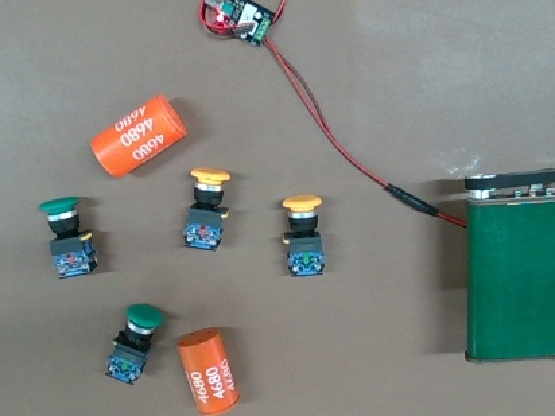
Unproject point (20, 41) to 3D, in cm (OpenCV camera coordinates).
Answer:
(-25.3, -16.5, 51.7)

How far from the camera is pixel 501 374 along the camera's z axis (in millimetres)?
570

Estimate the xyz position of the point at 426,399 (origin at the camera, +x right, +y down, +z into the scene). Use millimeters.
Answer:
(166, 214, 573)

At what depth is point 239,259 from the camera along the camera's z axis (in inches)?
21.70

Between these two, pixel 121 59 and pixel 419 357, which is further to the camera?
pixel 419 357

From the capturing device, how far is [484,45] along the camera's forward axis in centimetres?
52.3

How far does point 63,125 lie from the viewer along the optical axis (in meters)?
0.530

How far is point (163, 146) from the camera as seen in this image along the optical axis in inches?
19.71

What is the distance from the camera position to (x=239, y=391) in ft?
1.871

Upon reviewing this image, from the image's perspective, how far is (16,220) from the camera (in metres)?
0.541

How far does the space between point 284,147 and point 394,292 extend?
0.193 m

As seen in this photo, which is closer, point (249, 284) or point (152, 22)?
point (152, 22)

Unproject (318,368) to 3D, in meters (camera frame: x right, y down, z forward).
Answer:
(0.045, 0.177, 0.567)

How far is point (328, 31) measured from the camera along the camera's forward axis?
1.705 ft

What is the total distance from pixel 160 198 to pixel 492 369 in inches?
15.96

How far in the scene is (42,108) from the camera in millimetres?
526

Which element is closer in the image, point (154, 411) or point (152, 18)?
point (152, 18)

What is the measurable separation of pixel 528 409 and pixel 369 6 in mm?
468

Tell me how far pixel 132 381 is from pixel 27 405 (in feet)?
0.454

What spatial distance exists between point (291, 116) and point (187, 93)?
106 millimetres

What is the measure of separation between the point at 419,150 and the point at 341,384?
26.7cm
